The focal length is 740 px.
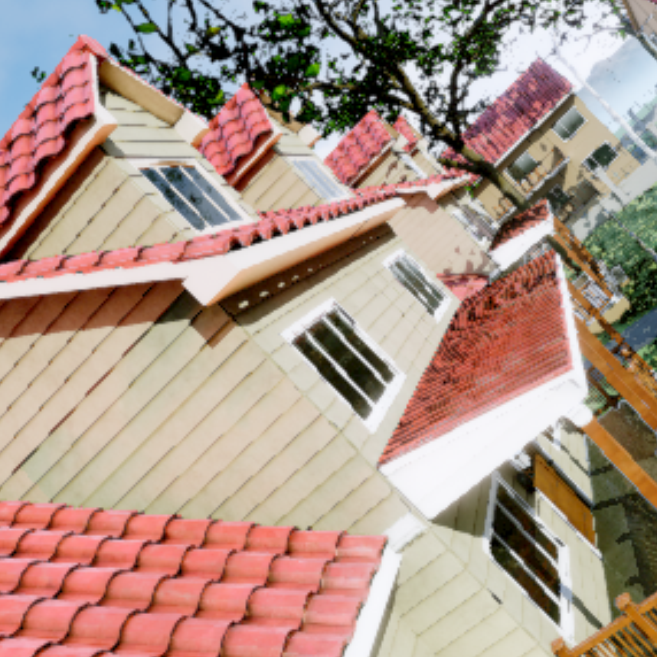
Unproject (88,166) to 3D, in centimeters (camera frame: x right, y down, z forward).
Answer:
(-242, -166, 760)

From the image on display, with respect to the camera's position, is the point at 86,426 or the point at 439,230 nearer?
the point at 86,426

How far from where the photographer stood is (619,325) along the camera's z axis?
19.9m

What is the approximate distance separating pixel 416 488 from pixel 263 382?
1.78 m

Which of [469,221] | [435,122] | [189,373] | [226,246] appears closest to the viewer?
[226,246]

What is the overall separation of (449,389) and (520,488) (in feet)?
7.42

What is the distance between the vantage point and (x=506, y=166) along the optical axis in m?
47.8

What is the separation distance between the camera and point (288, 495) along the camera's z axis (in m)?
7.33

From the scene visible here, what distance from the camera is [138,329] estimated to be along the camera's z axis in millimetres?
7345

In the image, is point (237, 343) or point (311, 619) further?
point (237, 343)

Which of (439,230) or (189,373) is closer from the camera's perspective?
(189,373)

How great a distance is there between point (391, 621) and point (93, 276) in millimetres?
4349

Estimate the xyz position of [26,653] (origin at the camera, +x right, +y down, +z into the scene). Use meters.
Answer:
(-2.18, 2.36, 5.59)

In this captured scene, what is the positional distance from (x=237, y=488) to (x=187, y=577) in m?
1.06

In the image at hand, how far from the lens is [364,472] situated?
705cm

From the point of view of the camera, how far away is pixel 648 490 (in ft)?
21.0

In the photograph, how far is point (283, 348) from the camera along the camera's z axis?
7405 mm

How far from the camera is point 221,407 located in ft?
24.0

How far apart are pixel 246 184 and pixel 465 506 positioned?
689cm

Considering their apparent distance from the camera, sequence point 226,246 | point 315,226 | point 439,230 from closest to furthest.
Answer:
point 226,246
point 315,226
point 439,230

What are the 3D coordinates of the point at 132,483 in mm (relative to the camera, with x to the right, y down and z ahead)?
(-2005, 1589, 7796)

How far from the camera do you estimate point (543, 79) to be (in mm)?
48047

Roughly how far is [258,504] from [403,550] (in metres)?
1.50
